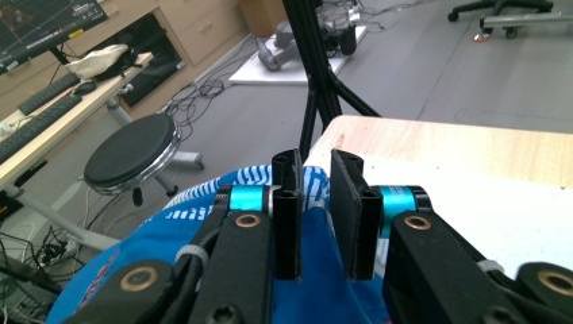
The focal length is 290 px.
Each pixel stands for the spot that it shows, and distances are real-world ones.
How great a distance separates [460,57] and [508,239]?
158.7 centimetres

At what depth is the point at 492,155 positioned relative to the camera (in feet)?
1.319

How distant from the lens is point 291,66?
6.816 feet

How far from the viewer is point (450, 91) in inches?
55.97

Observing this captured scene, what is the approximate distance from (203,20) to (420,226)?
2855 mm

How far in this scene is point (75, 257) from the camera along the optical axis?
1.467 meters

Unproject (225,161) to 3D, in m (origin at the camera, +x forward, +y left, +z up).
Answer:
(1.623, 0.341, 0.004)

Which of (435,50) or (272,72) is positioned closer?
(435,50)

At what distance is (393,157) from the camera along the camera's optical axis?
463mm

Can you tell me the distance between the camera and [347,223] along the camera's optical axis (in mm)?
88

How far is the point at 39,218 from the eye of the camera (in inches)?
72.63

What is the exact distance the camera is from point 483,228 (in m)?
0.325

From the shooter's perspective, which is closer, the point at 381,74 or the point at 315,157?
the point at 315,157

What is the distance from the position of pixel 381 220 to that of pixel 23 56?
1.655 m

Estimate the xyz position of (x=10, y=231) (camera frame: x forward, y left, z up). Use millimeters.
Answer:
(1844, 1749, -440)

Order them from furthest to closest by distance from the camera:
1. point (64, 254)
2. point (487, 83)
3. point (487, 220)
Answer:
point (64, 254)
point (487, 83)
point (487, 220)

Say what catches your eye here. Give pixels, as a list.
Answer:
- cap (203, 205)
